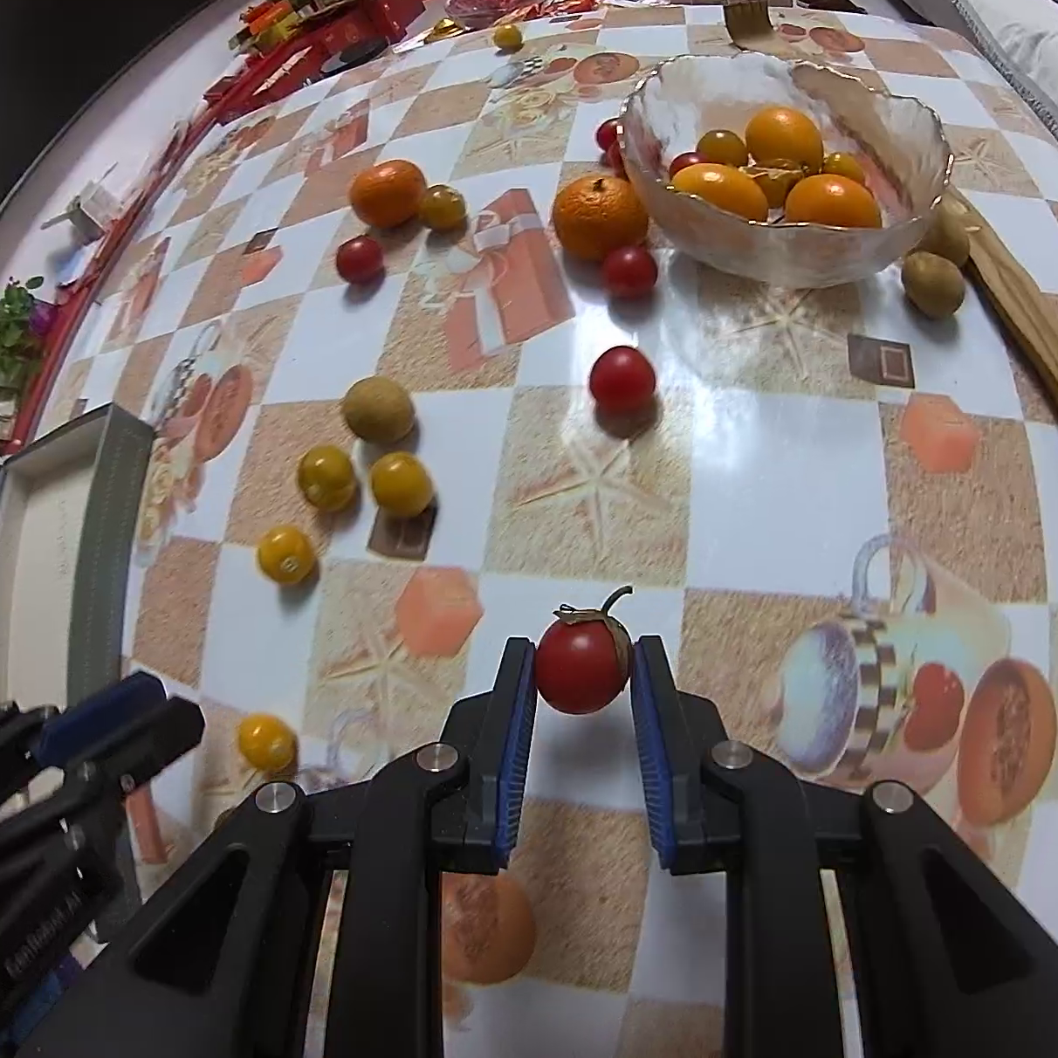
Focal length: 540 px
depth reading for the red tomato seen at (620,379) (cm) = 16.0
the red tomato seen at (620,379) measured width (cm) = 2.1
